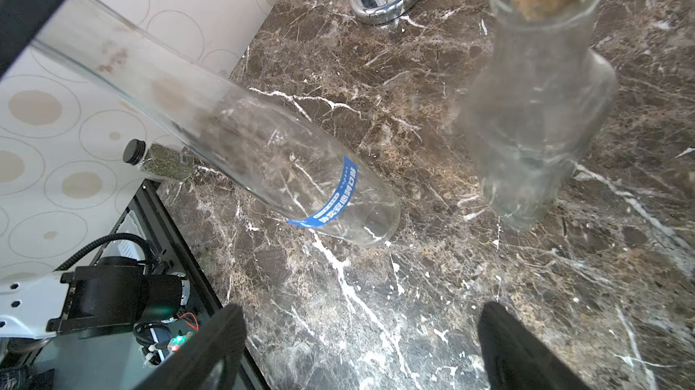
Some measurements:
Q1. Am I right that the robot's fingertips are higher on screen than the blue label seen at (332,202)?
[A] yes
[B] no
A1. [B] no

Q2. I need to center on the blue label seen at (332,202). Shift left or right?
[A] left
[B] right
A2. [A] left

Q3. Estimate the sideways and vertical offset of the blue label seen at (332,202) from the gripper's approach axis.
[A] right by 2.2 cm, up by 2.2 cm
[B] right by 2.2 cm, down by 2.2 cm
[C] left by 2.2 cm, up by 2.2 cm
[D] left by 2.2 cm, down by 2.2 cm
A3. [D] left by 2.2 cm, down by 2.2 cm

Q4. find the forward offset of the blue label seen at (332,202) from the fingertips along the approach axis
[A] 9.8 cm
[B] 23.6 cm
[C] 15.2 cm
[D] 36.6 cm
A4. [A] 9.8 cm

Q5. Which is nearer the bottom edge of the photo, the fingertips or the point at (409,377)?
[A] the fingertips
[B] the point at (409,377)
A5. [B] the point at (409,377)

